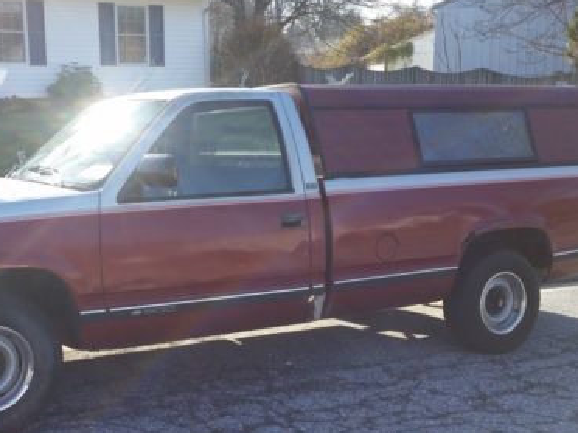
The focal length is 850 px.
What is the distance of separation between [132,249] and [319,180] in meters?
1.31

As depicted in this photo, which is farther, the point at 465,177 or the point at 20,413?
the point at 465,177

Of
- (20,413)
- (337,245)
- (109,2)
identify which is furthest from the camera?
(109,2)

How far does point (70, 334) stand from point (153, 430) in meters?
0.70

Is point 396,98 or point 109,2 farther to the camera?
point 109,2

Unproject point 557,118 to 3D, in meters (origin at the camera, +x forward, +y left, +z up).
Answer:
(6.49, -1.97, 0.73)

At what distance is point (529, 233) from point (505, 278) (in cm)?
38

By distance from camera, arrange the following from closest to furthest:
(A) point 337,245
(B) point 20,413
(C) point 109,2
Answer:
(B) point 20,413 → (A) point 337,245 → (C) point 109,2

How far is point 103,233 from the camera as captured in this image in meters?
4.51

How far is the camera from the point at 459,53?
100 ft

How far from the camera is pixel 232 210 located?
16.2ft

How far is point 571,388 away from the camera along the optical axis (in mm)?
5522

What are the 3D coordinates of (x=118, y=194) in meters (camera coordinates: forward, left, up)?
(4.58, 0.93, 0.12)

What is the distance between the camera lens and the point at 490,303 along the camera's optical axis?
624 centimetres

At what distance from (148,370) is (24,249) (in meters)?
1.68

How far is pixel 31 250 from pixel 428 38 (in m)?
33.0

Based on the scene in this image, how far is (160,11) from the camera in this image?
21.3m

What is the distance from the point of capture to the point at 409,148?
18.8 feet

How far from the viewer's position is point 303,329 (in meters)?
6.76

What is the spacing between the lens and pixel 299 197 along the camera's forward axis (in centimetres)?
517

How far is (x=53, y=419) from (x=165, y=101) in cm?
195

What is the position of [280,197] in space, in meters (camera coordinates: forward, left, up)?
(5.11, 0.05, 0.11)

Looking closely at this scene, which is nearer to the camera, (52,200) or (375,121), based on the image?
(52,200)
